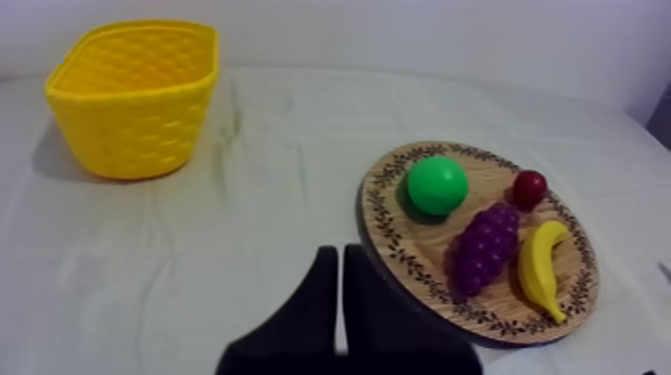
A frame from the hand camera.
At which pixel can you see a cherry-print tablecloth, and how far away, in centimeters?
I can't spot any cherry-print tablecloth.

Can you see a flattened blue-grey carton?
No

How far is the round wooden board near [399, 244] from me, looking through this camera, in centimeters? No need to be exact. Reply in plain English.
It's about 39 centimetres away.

